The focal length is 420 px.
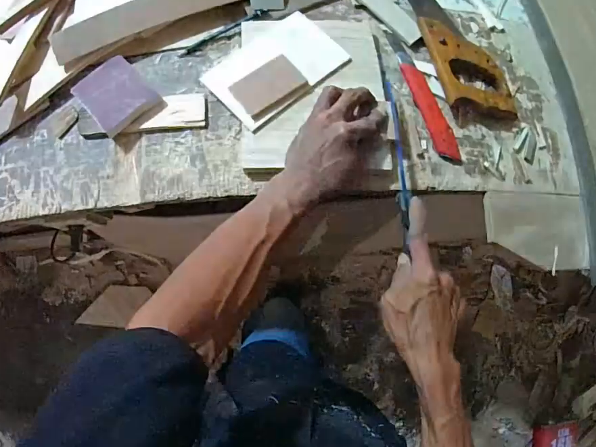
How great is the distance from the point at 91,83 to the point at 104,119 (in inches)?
2.84

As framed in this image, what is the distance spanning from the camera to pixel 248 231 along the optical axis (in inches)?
14.15

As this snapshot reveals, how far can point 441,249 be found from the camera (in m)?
1.293

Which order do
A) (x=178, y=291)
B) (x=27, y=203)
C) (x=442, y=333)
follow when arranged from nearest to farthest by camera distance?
(x=178, y=291) → (x=442, y=333) → (x=27, y=203)

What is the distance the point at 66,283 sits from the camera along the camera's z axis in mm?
1313

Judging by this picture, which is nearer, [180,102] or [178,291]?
[178,291]

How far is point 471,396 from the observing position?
1.290 m

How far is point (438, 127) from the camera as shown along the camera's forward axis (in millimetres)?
496

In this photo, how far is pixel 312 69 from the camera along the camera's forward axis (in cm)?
49.2

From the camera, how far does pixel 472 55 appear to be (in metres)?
0.507

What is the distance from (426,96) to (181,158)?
31.9cm

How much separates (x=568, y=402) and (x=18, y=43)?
1.936 meters

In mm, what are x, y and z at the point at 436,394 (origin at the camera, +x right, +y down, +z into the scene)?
(132, 149, 341)

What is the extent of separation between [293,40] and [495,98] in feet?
0.896

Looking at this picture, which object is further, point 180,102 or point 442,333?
point 180,102

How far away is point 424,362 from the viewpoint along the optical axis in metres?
0.353

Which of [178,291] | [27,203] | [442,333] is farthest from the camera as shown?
[27,203]

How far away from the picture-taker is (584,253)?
1.647 ft

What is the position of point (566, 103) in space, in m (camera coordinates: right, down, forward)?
(0.427, -0.202, 0.534)

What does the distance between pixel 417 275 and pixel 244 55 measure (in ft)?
1.096

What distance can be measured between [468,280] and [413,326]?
3.484 ft

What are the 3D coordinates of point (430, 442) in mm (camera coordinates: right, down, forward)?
(131, 194, 333)
